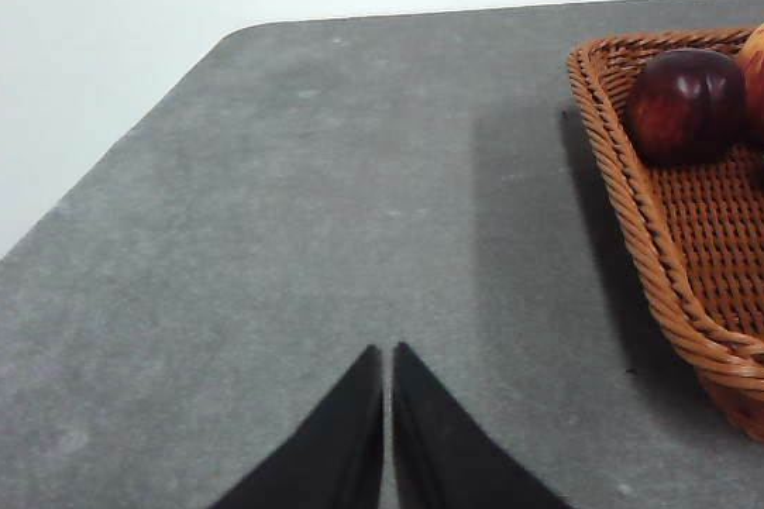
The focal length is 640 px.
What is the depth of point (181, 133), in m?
0.508
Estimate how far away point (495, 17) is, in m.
0.689
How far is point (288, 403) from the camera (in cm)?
26.5
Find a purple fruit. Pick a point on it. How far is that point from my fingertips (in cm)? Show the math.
Where the fingertips would meet: pixel (393, 363), depth ≈ 12.3 cm
Purple fruit: pixel (687, 105), depth ≈ 33.9 cm
Forward = object depth − fingertip depth = 33.9 − 12.3 = 21.6 cm
Right of the fingertips ≈ 15.6 cm
Down from the fingertips ≈ -8.5 cm
Total distance = √(forward² + right² + down²) = √(21.6² + 15.6² + (-8.5)²) = 28.0 cm
